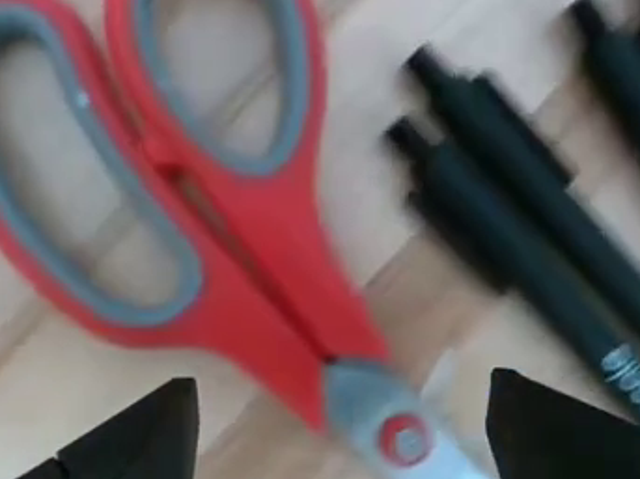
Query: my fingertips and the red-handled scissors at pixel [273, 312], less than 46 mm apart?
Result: yes
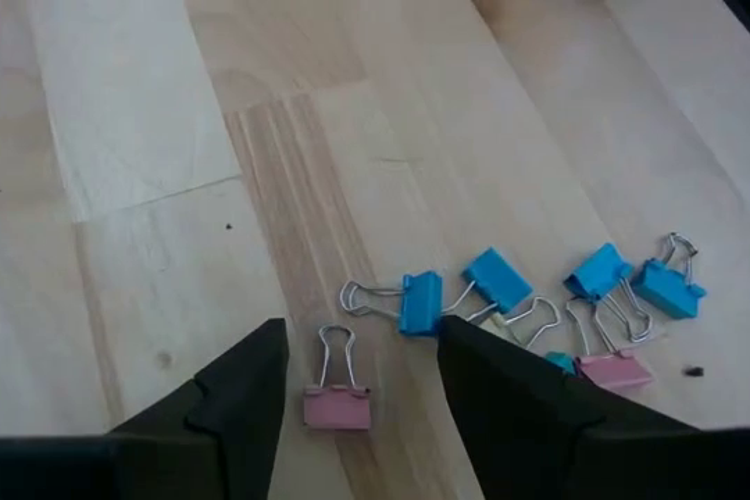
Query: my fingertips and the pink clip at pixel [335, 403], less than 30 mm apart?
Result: yes
